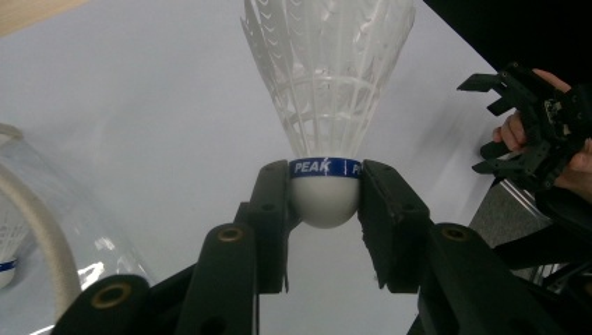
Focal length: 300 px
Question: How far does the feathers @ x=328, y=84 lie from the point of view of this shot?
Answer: Estimated at 9.1 cm.

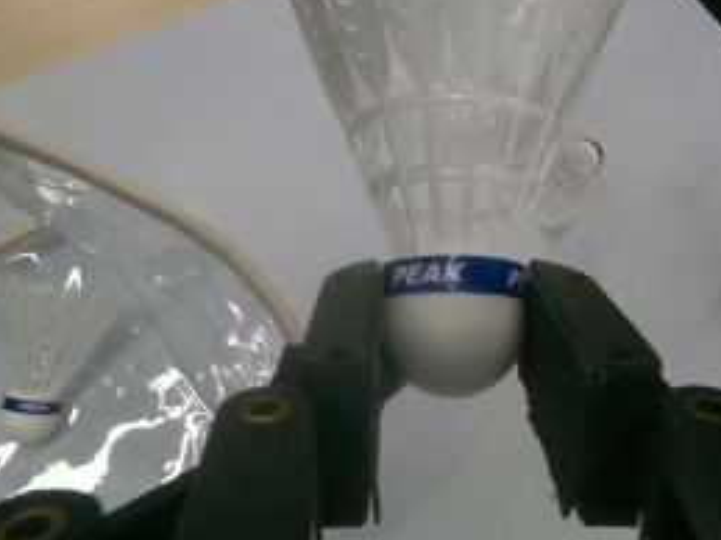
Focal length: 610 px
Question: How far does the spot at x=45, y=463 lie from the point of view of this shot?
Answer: Estimated at 31.2 cm.

